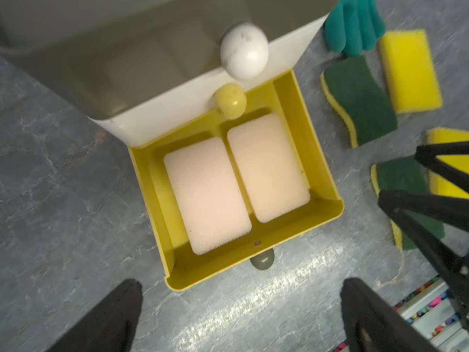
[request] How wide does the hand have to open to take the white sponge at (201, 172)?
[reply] ~7.1 cm
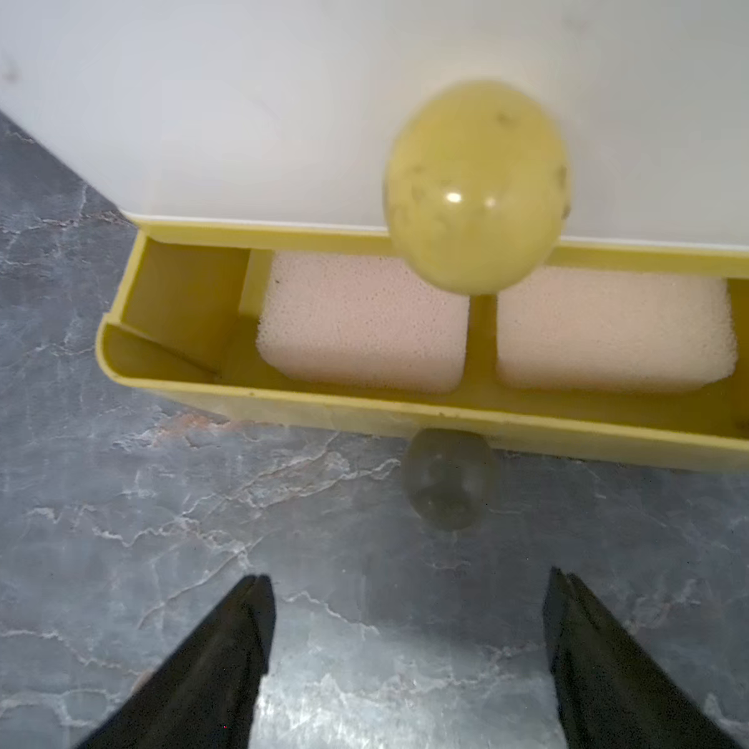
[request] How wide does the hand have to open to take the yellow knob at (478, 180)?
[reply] ~2.6 cm
